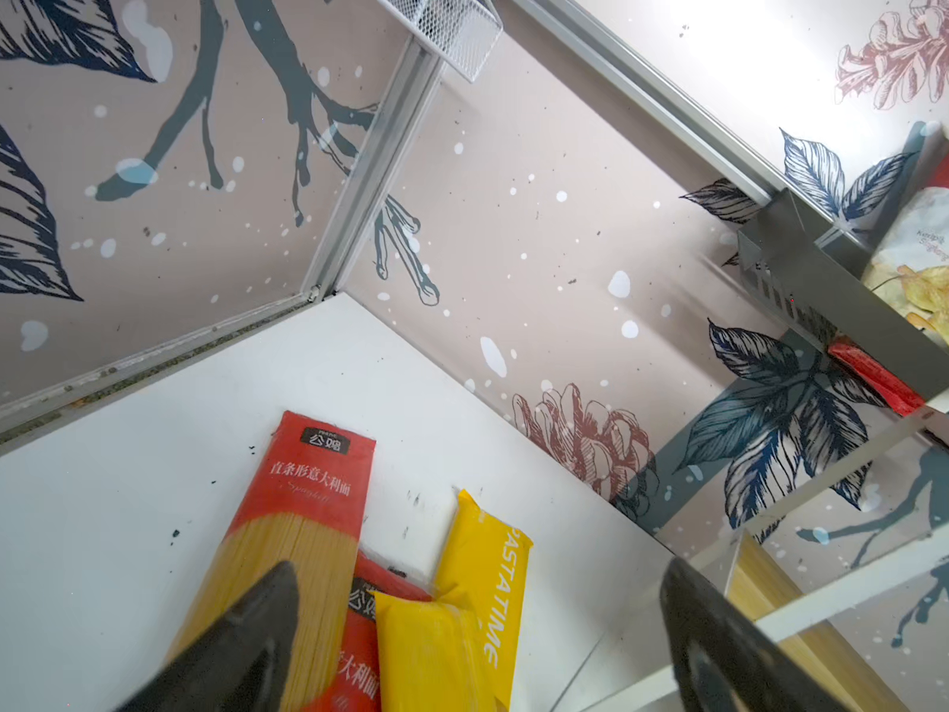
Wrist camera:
Question: Turned upside down, would this picture show the red pack on the gripper's left?
Answer: no

Question: To grab the red pack, should the operator jog the gripper to the right or left, as seen in the camera image?
Answer: left

